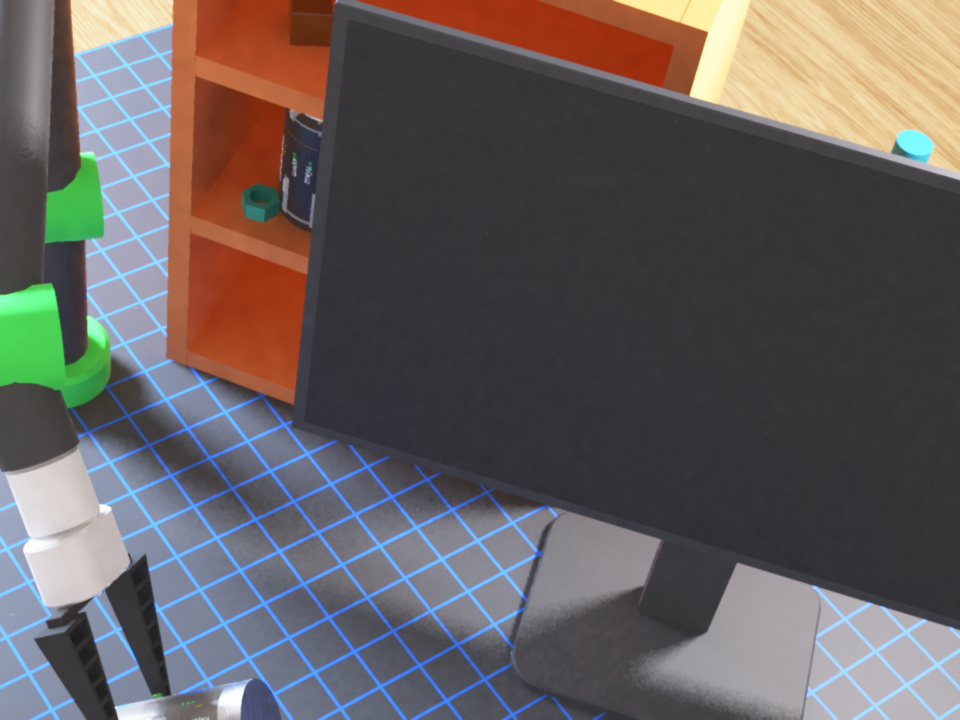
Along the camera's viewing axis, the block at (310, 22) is 1.24 m out.
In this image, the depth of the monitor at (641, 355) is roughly 1.15 m.
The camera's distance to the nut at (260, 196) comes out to 1.36 m.
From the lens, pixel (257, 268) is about 1.53 m away.
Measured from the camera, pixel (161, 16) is 3.15 m away.
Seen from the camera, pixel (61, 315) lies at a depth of 1.36 m.
